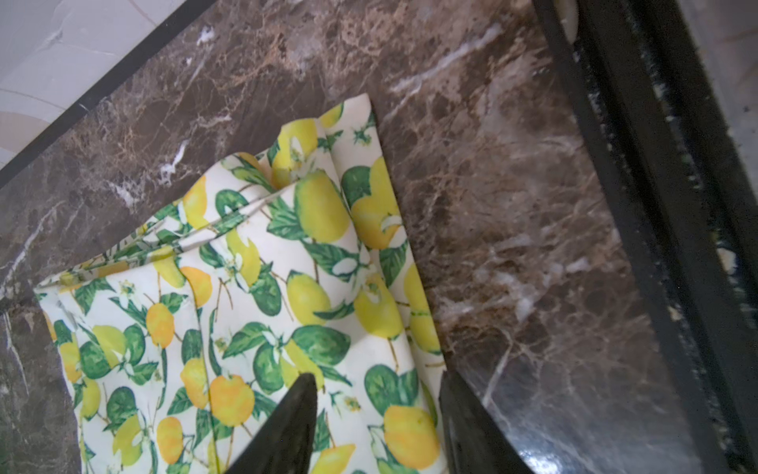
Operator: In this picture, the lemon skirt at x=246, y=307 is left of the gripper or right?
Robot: left
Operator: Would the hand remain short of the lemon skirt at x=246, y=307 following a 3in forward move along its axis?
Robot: no
